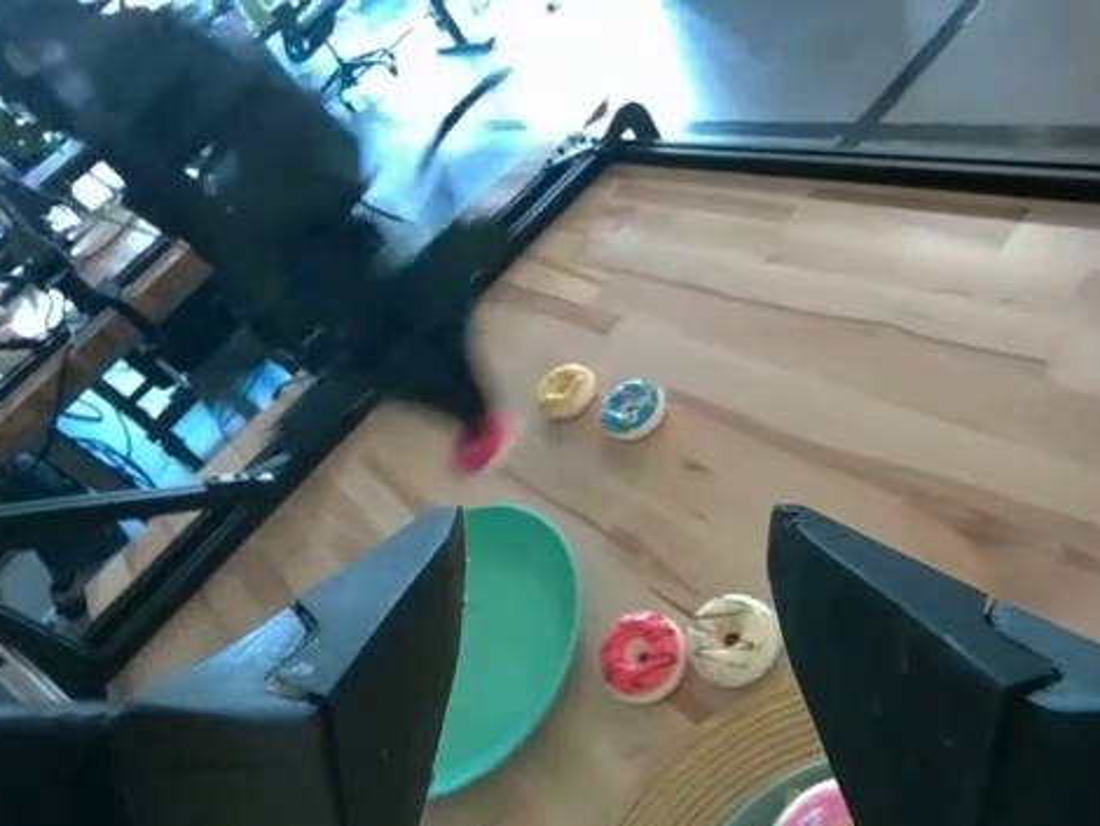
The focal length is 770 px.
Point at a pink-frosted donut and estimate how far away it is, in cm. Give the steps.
Location: (644, 646)
Edges: (643, 611), (643, 703)
Span in the image = 703 - 611 = 92 px
Physical span ≈ 4.8 cm
Distance from the camera = focal length · physical span / span in the image = 770 · 4.8 / 92 = 40.2 cm
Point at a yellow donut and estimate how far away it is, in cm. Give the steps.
Location: (567, 387)
Edges: (539, 405), (595, 377)
Span in the image = √((595 - 539)² + (405 - 377)²) = 63 px
Physical span ≈ 5.0 cm
Distance from the camera = focal length · physical span / span in the image = 770 · 5.0 / 63 = 61.1 cm
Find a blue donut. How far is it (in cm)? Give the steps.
Location: (635, 401)
Edges: (602, 408), (661, 408)
Span in the image = 661 - 602 = 59 px
Physical span ≈ 4.4 cm
Distance from the camera = focal length · physical span / span in the image = 770 · 4.4 / 59 = 57.4 cm
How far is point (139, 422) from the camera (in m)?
2.177
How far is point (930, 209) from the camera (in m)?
0.541
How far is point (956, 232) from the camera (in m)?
0.515
